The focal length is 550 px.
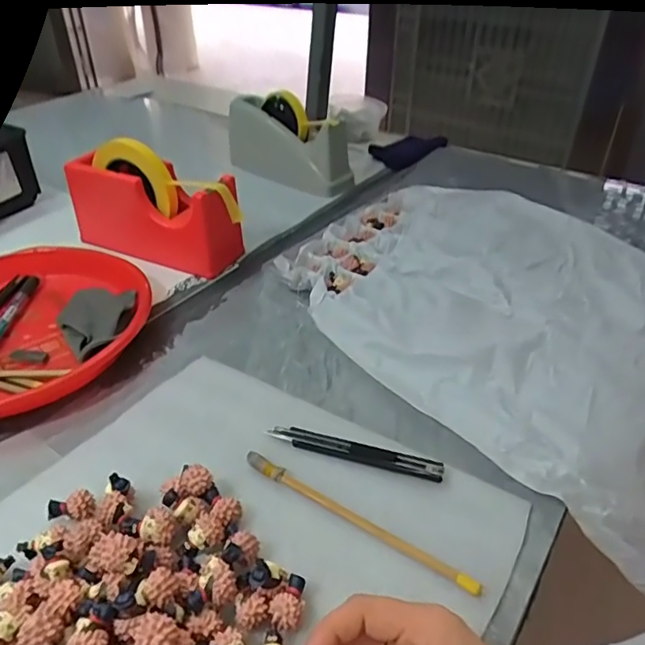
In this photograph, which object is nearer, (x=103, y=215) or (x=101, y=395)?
(x=101, y=395)

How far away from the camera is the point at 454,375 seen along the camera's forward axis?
1.526ft

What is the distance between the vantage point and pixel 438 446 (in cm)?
42.7

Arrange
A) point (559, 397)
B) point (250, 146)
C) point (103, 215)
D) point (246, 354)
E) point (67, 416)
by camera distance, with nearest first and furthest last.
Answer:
point (559, 397)
point (67, 416)
point (246, 354)
point (103, 215)
point (250, 146)

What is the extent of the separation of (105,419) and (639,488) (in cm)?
42.2

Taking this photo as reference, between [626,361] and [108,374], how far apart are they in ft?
1.49

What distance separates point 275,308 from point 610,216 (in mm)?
958

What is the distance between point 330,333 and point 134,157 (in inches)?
13.63

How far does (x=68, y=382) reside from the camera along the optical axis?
1.602 feet

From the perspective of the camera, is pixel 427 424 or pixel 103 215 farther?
pixel 103 215

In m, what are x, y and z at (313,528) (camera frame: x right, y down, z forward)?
(-0.006, 0.142, 0.377)

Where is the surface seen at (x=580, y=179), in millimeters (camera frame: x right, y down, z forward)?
(454, -251, 963)

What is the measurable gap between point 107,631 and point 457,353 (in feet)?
1.06

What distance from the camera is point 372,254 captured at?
0.65 metres

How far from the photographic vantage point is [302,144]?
88.8 cm

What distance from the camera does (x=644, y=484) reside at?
1.306 ft

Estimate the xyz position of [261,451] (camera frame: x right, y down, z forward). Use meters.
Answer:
(-0.049, 0.103, 0.435)

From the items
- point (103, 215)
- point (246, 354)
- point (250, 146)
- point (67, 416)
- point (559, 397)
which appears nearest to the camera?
point (559, 397)

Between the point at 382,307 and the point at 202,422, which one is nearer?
the point at 202,422

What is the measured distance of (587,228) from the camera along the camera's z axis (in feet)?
2.08

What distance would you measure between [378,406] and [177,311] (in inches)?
10.66

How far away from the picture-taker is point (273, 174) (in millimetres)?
931

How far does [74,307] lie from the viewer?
56.1cm
